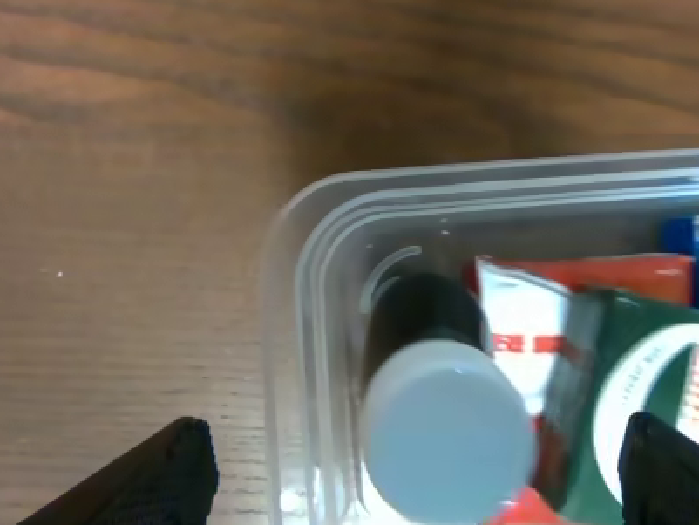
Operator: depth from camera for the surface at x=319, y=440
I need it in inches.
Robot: 8.4 in
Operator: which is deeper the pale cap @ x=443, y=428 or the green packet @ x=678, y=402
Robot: The green packet
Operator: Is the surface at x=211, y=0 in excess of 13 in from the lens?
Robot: No
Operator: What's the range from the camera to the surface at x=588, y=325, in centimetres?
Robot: 16.3 cm
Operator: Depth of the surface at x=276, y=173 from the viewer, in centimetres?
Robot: 21.3 cm
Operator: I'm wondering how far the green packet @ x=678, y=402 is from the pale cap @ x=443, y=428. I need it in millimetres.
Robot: 95 mm
